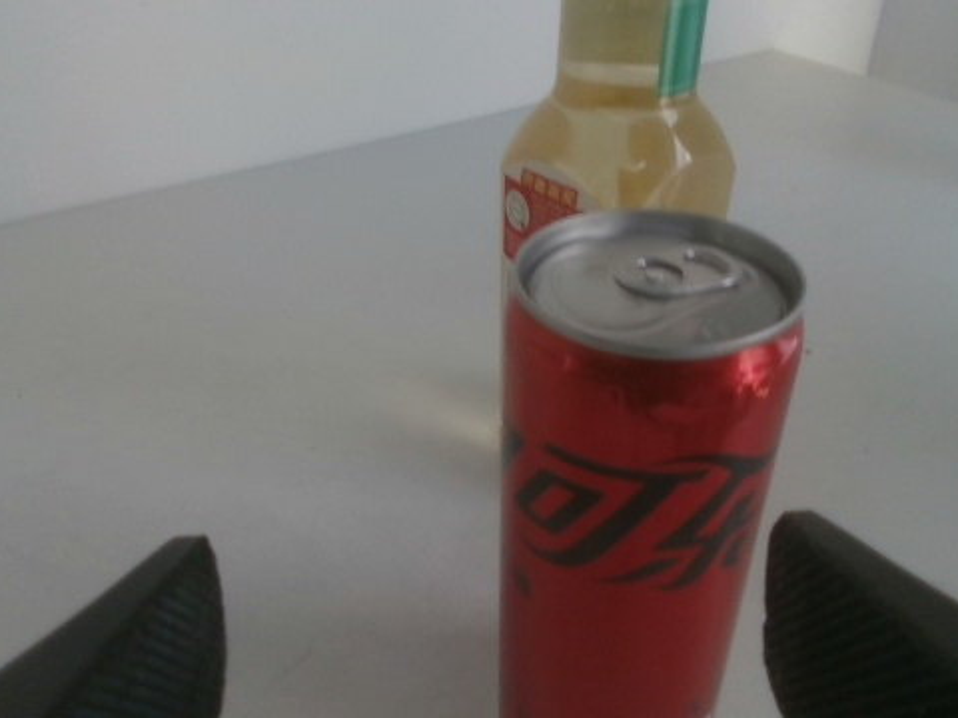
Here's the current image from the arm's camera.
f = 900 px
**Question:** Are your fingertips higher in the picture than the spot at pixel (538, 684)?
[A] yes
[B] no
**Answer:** A

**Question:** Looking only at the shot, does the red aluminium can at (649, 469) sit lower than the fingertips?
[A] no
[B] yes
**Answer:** A

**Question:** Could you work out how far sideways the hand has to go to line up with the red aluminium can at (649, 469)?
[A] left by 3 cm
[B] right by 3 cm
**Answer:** B

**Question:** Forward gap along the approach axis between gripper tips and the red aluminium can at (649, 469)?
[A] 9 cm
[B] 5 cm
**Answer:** B

